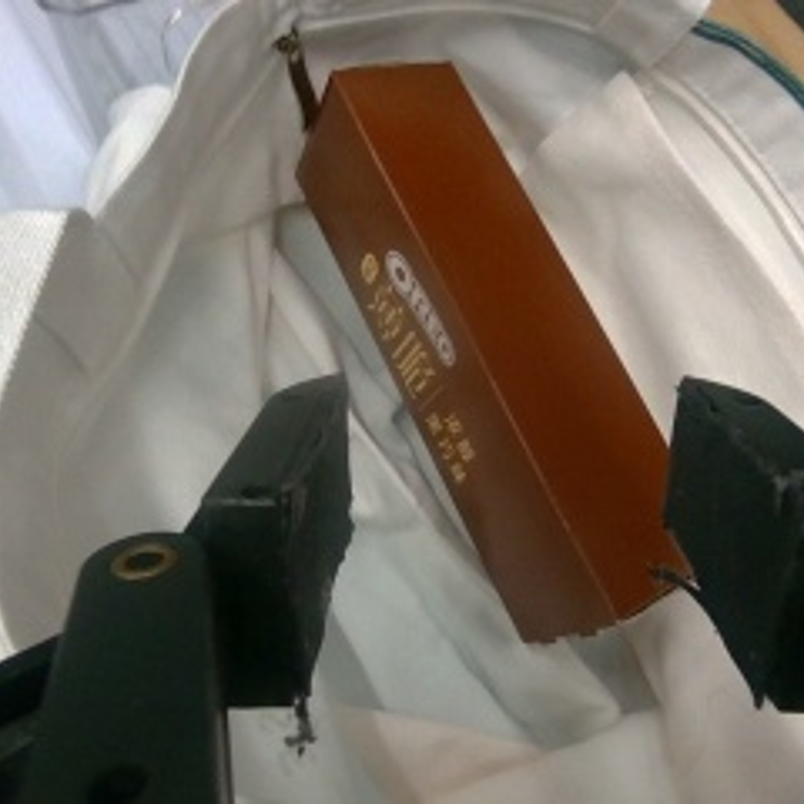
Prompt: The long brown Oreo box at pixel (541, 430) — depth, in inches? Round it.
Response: 8in.

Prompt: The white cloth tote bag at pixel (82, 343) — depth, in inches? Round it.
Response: 6in.

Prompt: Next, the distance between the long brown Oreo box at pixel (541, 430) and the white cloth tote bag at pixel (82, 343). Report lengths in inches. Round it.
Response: 5in.

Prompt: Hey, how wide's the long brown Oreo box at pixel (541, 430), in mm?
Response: 66mm.

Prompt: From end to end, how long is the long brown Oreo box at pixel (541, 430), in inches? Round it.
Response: 7in.

